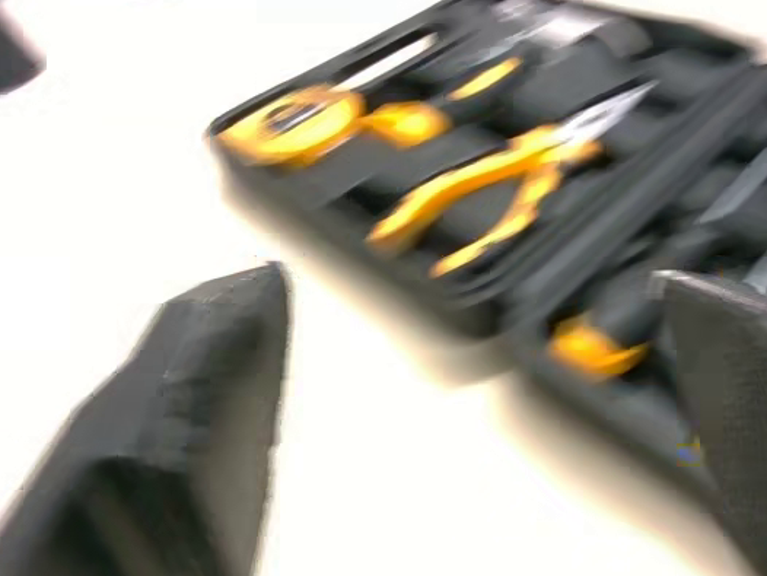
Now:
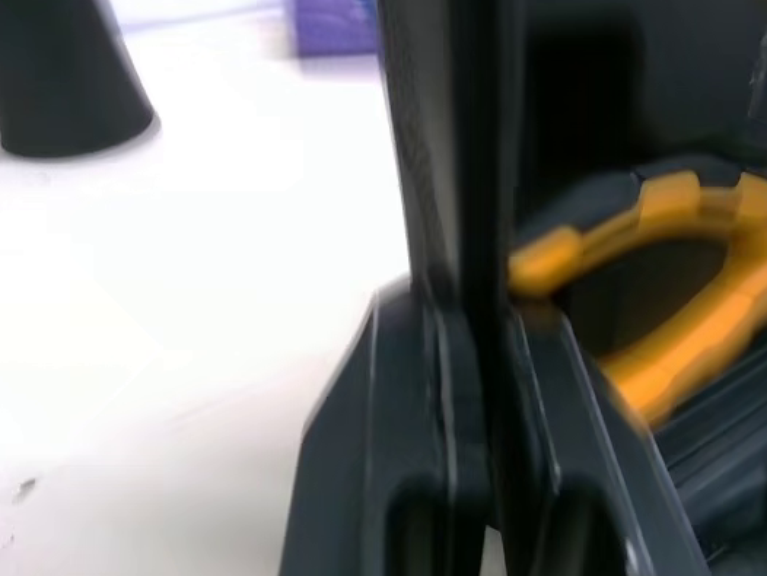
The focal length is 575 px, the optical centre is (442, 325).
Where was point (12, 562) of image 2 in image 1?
[97, 310]
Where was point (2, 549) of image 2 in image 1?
[87, 308]
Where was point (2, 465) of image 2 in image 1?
[60, 282]
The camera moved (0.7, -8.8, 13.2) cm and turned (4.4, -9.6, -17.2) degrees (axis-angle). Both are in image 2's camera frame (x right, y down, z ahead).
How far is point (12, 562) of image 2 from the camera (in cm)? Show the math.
Same point in image 1: (97, 310)
Lens distortion: small
Without the rotation = (97, 310) rotated by (-4.4, 9.6, 17.2) degrees = (229, 274)
Parallax in y = 274 - 562 = -288 px
Pixels from centre = 274 - 325 = -51 px
Depth = (focal length · move down - pixels from centre · move ahead) / parallax = (575 · (-8.8) - (-51) · 13.2) / (-288) = (-5060 - (-673.2)) / (-288) = -4386.8 / (-288) = 15.2 cm
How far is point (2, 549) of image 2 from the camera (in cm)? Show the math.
Same point in image 1: (87, 308)
Lens distortion: small
Without the rotation = (87, 308) rotated by (-4.4, 9.6, 17.2) degrees = (221, 269)
Parallax in y = 269 - 549 = -280 px
Pixels from centre = 269 - 325 = -56 px
Depth = (focal length · move down - pixels from centre · move ahead) / parallax = (575 · (-8.8) - (-56) · 13.2) / (-280) = (-5060 - (-739.2)) / (-280) = -4320.8 / (-280) = 15.4 cm
